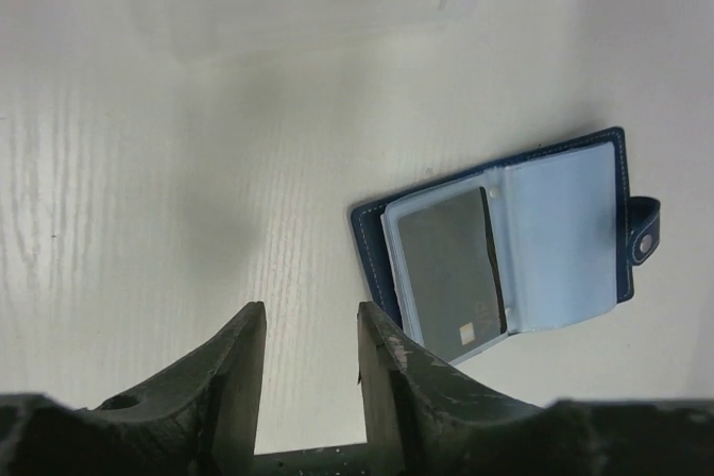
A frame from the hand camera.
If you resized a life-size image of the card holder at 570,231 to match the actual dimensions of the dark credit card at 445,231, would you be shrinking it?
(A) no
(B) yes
B
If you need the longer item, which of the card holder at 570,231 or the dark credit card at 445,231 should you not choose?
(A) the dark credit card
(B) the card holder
A
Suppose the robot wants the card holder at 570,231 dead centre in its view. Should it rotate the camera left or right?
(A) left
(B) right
B
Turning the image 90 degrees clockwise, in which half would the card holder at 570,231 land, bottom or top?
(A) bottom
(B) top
A
